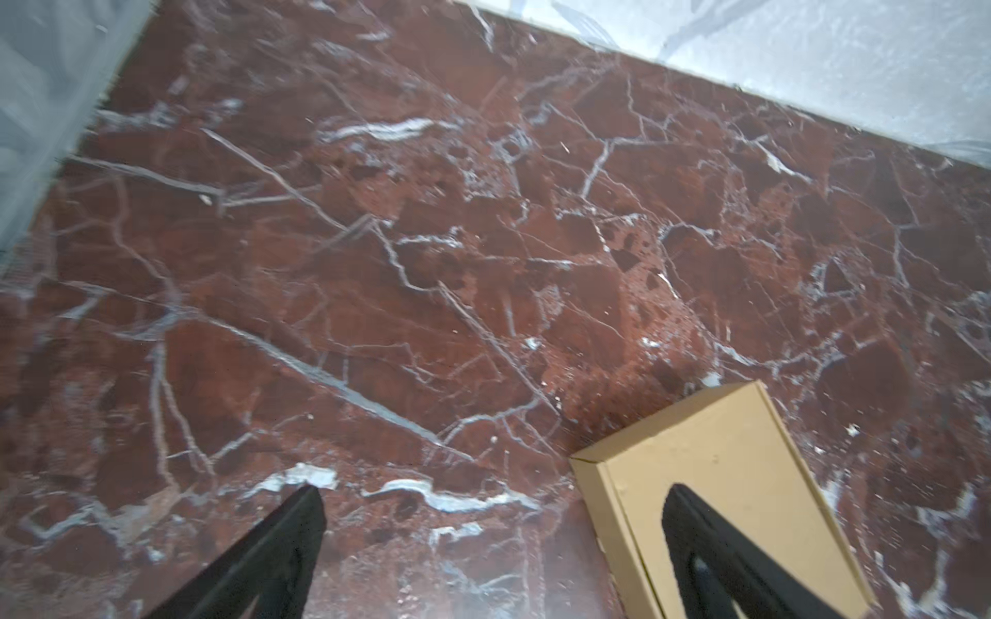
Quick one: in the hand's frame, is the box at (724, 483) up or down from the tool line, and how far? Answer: 12.2 centimetres down.
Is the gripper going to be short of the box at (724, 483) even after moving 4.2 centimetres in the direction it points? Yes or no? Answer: Yes.
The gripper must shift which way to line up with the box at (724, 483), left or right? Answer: right
